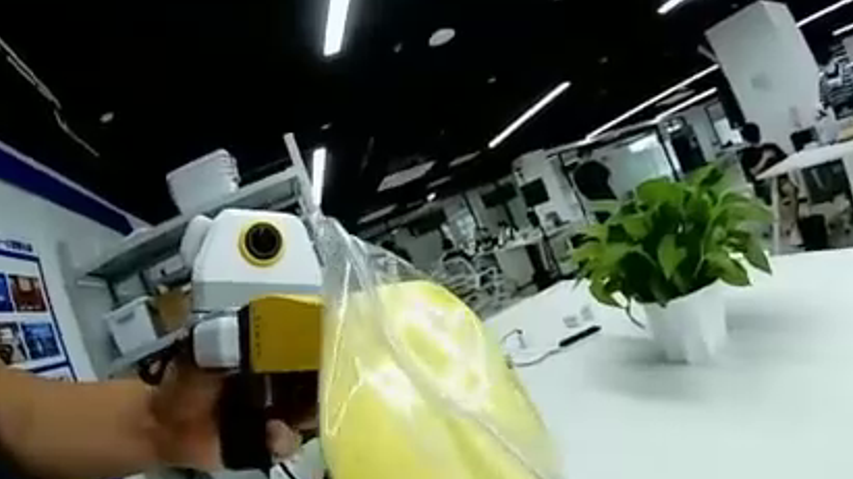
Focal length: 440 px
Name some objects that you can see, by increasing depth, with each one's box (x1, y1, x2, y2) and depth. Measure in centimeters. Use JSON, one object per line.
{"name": "green potted plant", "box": [573, 166, 770, 363], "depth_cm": 57.5}
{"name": "white shelf", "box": [77, 168, 299, 282], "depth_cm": 217.9}

